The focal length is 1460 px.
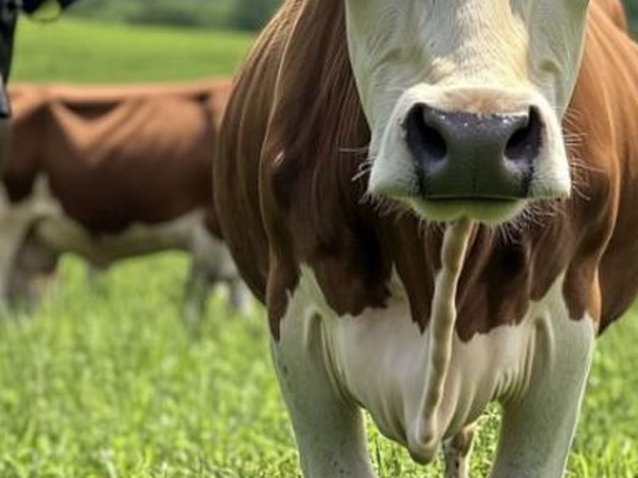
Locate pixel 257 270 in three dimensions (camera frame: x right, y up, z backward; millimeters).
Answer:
(-174, -90, -4215)

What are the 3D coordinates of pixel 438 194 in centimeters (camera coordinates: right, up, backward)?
(22, 8, -267)

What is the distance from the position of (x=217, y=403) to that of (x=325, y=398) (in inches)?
139

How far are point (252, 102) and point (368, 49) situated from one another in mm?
1064

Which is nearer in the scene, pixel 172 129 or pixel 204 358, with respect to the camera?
pixel 204 358

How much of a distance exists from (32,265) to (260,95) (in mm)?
9561

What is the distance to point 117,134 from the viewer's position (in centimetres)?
1331

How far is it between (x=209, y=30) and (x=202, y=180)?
199 feet

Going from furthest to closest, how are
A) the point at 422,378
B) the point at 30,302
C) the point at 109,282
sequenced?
the point at 109,282, the point at 30,302, the point at 422,378

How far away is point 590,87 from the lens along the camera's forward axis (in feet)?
11.6

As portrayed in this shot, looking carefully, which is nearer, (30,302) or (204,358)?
(204,358)

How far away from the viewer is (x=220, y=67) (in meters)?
48.8

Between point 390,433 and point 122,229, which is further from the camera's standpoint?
point 122,229

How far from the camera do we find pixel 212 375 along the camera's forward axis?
785cm

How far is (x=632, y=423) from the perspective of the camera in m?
6.33

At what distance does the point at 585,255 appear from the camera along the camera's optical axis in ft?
11.5

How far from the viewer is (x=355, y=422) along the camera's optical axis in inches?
143

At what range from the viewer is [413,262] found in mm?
3298

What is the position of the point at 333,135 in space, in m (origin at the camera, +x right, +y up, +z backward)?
(0.04, 0.24, -3.41)

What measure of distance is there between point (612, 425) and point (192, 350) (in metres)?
3.17

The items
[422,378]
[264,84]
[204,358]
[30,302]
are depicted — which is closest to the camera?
[422,378]

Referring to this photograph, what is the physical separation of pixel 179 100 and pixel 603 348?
21.5 feet

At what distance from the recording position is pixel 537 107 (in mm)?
2671
